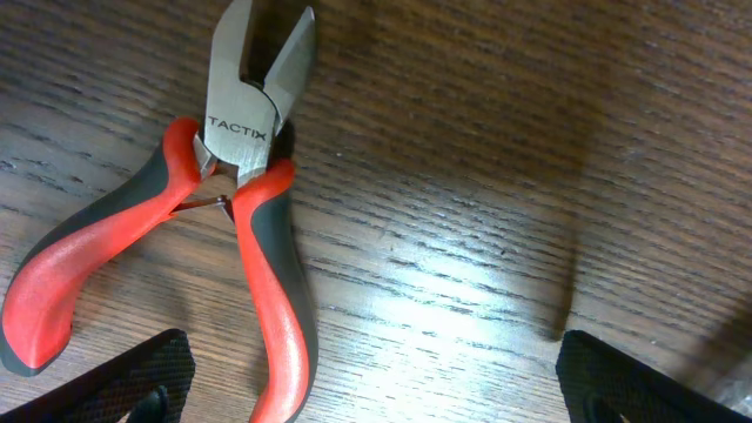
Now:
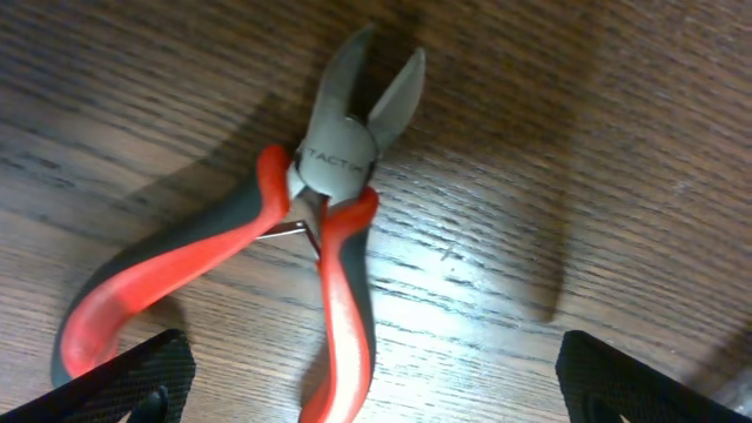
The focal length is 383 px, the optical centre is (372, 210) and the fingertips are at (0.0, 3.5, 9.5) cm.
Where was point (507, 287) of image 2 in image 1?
[452, 268]
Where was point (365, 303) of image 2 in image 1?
[296, 283]
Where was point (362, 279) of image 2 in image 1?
[292, 257]
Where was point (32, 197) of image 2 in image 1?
out of view
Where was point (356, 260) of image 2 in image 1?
[274, 234]
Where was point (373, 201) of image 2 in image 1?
[284, 171]
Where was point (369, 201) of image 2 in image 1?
[279, 171]
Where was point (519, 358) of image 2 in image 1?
[480, 348]
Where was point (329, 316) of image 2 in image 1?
[255, 296]
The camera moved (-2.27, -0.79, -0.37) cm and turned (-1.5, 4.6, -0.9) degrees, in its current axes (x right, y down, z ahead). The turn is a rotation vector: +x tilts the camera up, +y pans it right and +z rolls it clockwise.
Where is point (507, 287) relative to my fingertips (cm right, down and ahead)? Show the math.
Match in image 1: (452, 268)
Lens distortion: small
With the camera's turn undone = (452, 268) rotated by (1.5, -4.6, 0.9) degrees = (419, 258)
Shift in x = 419 - 507 = -88 px
Pixels from centre = 419 - 372 = 47 px
Depth = (focal length * move right - pixels from centre * move ahead) / shift = (383 * (-2.27) - 47 * (-0.37)) / (-88) = (-869.41 - (-17.39)) / (-88) = -852.02 / (-88) = 9.7 cm
Right of the camera = (x - centre x) * depth / focal length = (507 - 372) * 9.7 / 383 = 3.4 cm
Down from the camera = (y - centre y) * depth / focal length = (287 - 210) * 9.7 / 383 = 2.0 cm
Offset = (right, down, depth) - fingertips = (3.4, 2.0, 9.7) - (0.0, 3.5, 9.5) = (3.4, -1.5, 0.2) cm
Is that point where the fingertips would close? maybe
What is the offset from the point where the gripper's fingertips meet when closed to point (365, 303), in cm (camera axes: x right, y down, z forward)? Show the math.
Match in image 1: (296, 283)
Lens distortion: small
With the camera's turn undone = (296, 283) rotated by (1.5, -4.6, 0.9) degrees = (263, 273)
Shift in x = 263 - 365 = -102 px
Pixels from centre = 263 - 372 = -109 px
Depth = (focal length * move right - pixels from centre * move ahead) / shift = (383 * (-2.27) - (-109) * (-0.37)) / (-102) = (-869.41 - 40.33) / (-102) = -909.74 / (-102) = 8.9 cm
Right of the camera = (x - centre x) * depth / focal length = (365 - 372) * 8.9 / 383 = -0.2 cm
Down from the camera = (y - centre y) * depth / focal length = (303 - 210) * 8.9 / 383 = 2.2 cm
Offset = (right, down, depth) - fingertips = (-0.2, 2.2, 8.9) - (0.0, 3.5, 9.5) = (-0.2, -1.3, -0.6) cm
Is that point where the fingertips would close? maybe
